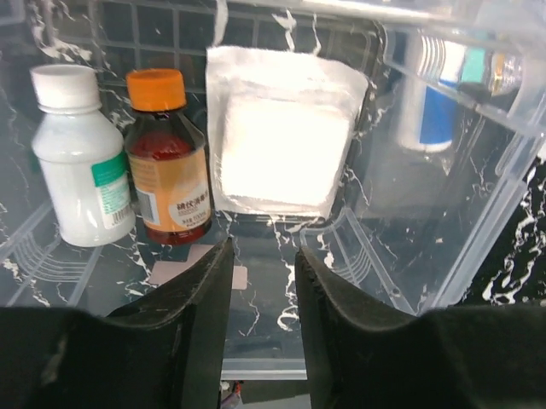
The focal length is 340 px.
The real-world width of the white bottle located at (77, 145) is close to four centimetres.
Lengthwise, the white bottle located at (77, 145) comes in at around ten centimetres.
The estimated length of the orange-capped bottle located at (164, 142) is ten centimetres.
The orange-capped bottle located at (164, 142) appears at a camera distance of eighteen centimetres.
